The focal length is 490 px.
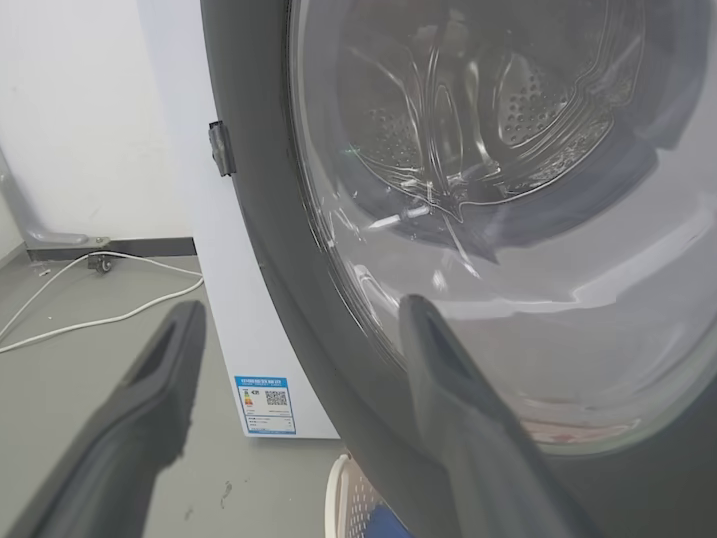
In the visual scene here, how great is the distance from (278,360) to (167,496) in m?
0.258

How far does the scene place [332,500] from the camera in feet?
1.430

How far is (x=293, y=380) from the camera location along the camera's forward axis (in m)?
0.607

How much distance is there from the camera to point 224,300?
54.7 cm

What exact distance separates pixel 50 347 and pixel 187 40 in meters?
0.799

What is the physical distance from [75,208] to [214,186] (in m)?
0.894

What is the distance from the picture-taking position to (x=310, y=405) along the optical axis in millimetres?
632

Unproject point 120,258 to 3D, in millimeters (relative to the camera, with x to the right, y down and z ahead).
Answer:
(-619, -27, 1224)

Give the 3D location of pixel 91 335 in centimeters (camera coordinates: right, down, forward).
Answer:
(-55.0, 13.7, 96.1)

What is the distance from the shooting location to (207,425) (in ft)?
2.422

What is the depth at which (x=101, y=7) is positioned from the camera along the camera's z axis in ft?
3.020

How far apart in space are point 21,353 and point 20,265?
13.81 inches

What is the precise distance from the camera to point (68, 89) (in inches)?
39.73

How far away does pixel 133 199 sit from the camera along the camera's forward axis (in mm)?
1145

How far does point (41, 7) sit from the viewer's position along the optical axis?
922 mm

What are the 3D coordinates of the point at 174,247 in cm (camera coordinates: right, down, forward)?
(-47.0, -5.4, 121.3)

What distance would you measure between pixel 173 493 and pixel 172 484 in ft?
0.051
